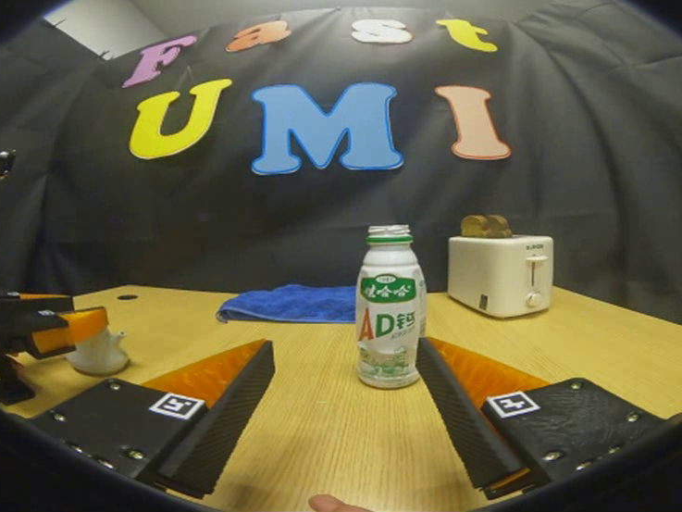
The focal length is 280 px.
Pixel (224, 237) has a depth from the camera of 627 millimeters.
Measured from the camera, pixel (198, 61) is 529 millimeters away.
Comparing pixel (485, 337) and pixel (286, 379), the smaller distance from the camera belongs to pixel (286, 379).
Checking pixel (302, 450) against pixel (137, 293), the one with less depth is pixel (302, 450).
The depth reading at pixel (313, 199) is 615 millimeters.
